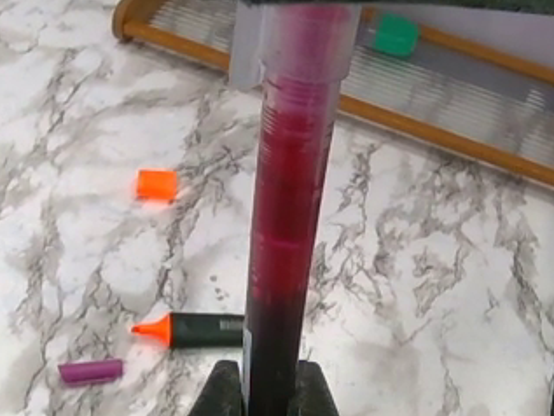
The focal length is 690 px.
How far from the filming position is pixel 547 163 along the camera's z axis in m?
0.679

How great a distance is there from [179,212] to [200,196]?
2.6cm

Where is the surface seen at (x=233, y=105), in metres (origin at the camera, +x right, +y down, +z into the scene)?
(-0.042, -0.097, 0.684)

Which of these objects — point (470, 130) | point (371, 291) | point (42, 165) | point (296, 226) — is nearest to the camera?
point (296, 226)

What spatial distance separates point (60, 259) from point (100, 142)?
5.39 inches

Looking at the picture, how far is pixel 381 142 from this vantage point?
0.678 m

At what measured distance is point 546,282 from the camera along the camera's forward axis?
57.7 cm

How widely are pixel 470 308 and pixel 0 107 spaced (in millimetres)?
447

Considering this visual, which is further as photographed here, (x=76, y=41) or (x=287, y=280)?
(x=76, y=41)

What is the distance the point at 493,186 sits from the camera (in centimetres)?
65.5

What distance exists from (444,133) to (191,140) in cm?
24.0

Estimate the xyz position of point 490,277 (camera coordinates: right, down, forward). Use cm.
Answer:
(18.1, 5.9, 57.3)

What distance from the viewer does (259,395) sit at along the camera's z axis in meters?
0.116

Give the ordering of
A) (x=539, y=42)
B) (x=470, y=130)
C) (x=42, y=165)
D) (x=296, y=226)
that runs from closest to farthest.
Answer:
1. (x=296, y=226)
2. (x=42, y=165)
3. (x=470, y=130)
4. (x=539, y=42)

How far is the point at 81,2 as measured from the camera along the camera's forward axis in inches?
30.32

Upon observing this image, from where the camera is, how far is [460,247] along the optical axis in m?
0.592

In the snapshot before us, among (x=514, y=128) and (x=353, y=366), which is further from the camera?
(x=514, y=128)

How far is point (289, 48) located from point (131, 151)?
548 millimetres

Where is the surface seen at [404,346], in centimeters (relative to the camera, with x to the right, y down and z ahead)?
(9.7, 10.6, 51.0)

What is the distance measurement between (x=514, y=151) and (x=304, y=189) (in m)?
0.634

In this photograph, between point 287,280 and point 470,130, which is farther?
point 470,130

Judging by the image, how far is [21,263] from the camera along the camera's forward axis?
1.700 feet

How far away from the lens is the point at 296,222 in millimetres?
99
